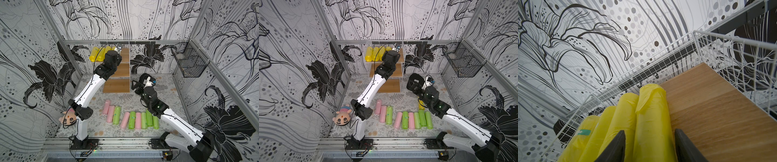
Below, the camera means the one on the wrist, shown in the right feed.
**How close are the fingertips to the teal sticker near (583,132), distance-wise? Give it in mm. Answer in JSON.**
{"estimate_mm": 148}

